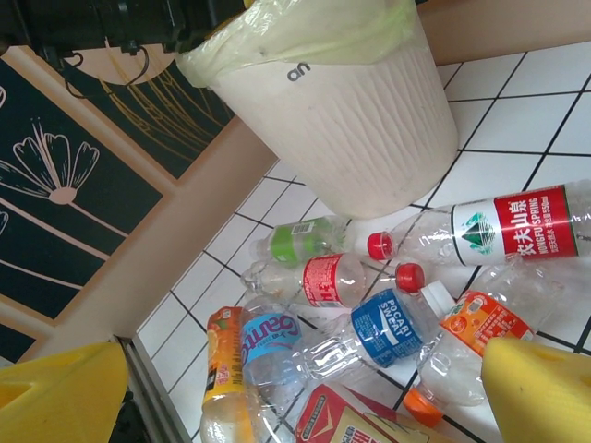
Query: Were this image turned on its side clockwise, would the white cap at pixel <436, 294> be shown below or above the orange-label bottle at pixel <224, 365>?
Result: below
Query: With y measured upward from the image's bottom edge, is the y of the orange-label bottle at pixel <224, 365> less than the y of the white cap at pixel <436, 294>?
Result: yes
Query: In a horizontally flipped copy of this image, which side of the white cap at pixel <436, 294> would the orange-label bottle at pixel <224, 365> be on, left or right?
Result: right
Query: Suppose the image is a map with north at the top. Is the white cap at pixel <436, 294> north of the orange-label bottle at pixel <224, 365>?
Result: yes
